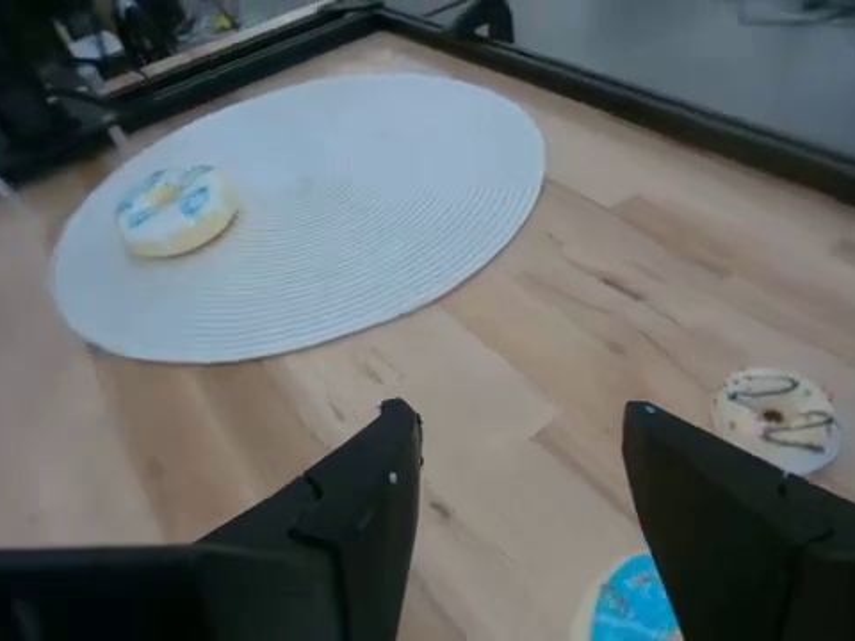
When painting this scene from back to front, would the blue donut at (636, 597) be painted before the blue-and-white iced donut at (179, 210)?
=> no
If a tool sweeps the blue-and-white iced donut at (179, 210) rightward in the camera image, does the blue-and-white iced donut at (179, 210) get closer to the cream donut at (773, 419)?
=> yes
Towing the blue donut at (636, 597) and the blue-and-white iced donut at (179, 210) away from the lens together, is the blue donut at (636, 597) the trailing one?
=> yes
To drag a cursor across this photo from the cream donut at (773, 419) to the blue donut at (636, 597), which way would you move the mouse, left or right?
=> left
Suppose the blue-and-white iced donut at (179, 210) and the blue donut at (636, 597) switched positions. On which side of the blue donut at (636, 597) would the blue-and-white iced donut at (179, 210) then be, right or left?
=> right
